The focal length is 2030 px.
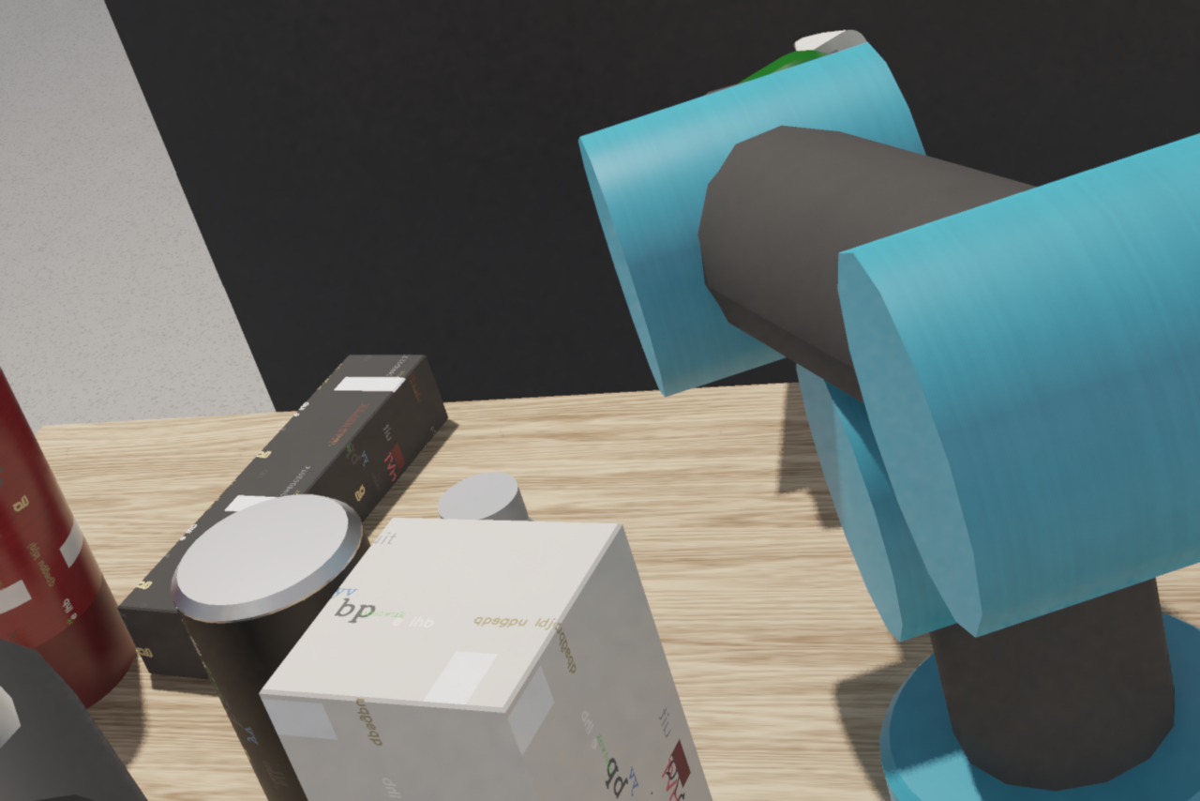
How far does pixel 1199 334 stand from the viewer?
42.6 centimetres

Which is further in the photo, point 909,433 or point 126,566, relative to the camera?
point 126,566

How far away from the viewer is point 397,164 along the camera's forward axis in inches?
48.31

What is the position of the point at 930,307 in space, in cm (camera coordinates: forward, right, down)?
(43.5, 7.1, -2.0)

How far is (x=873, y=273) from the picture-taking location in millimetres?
447

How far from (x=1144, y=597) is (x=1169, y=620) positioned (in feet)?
0.261

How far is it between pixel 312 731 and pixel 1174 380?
211 millimetres

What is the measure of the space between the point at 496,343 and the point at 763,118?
0.634 meters

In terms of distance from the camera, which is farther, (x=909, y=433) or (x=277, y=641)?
(x=277, y=641)

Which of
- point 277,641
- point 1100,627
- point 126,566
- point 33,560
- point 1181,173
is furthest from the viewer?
point 126,566

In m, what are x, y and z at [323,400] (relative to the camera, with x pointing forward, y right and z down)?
(0.987, -0.134, 0.000)

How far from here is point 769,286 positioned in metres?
0.590

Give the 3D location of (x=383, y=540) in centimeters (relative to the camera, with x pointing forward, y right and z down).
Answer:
(51.8, -5.5, 3.6)

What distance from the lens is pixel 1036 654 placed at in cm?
61.1

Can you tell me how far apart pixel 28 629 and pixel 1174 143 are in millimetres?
565

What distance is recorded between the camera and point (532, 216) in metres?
1.217

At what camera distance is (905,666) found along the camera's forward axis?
0.764 meters

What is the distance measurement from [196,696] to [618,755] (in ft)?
1.385

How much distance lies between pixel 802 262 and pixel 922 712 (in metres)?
0.195

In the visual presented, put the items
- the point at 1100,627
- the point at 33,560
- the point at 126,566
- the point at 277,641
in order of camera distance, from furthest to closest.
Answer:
the point at 126,566, the point at 33,560, the point at 277,641, the point at 1100,627

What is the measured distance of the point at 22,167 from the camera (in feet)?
12.340

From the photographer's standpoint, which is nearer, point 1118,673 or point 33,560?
point 1118,673

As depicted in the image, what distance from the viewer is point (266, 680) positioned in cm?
73.2
